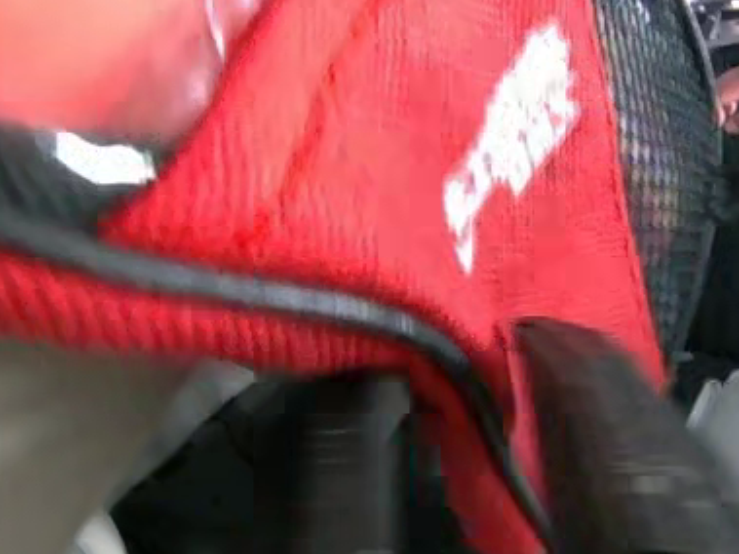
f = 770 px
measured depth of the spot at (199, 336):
0.068 m
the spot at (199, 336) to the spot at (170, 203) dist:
0.013 m
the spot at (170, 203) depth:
0.071 m
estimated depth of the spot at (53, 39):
0.072 m
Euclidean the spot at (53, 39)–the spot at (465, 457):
0.066 m
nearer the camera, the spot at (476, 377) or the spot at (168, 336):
the spot at (168, 336)
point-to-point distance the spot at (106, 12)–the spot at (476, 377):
0.056 m
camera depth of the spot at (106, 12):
0.076 m
